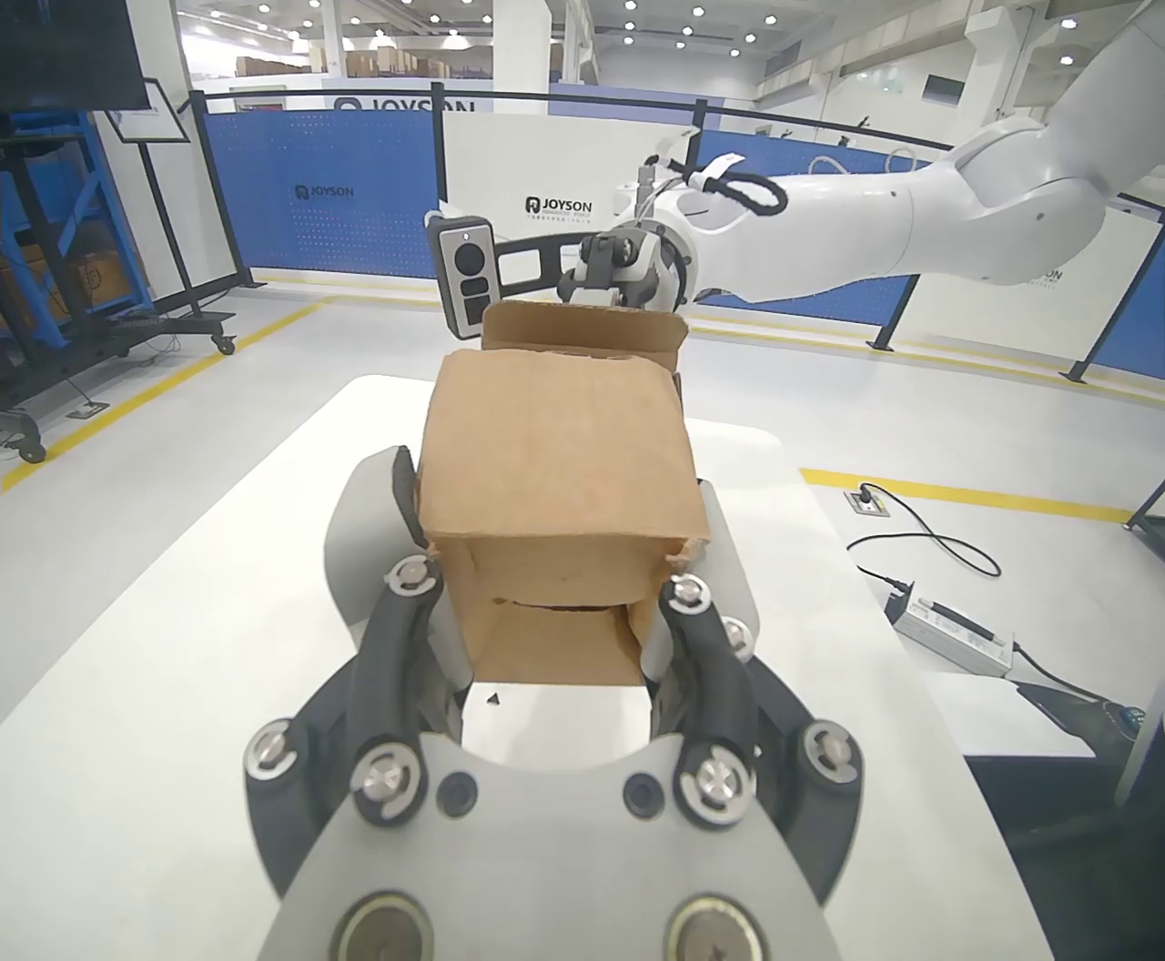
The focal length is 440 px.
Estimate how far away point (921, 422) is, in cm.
202.6
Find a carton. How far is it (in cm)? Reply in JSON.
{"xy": [560, 501], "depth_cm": 10.1}
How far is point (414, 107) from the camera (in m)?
2.376
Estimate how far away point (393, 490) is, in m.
0.103
